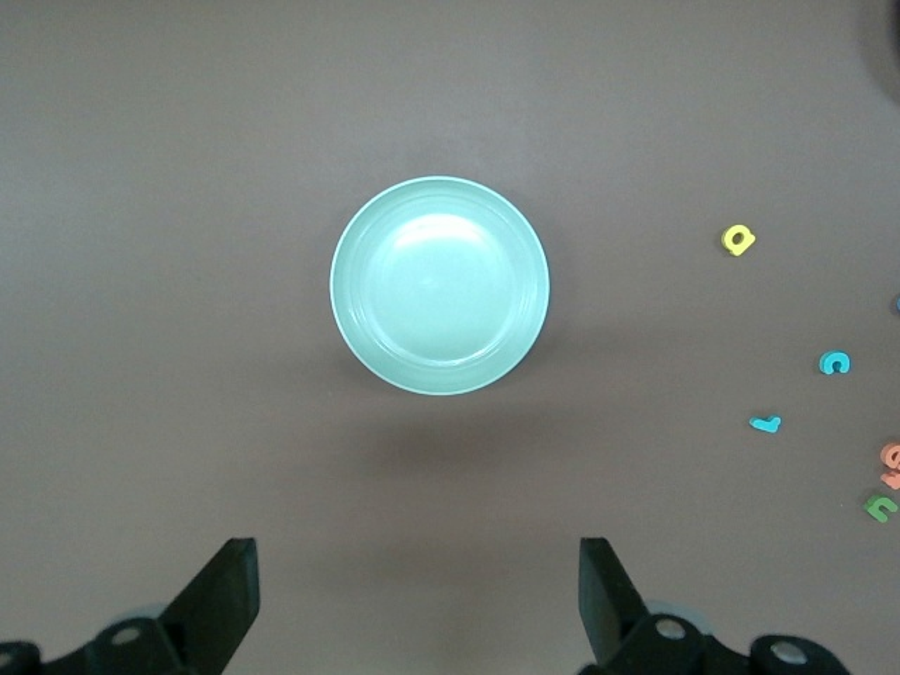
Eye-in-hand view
The separation between the fingertips and the green plate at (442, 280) measures 36.7 centimetres.
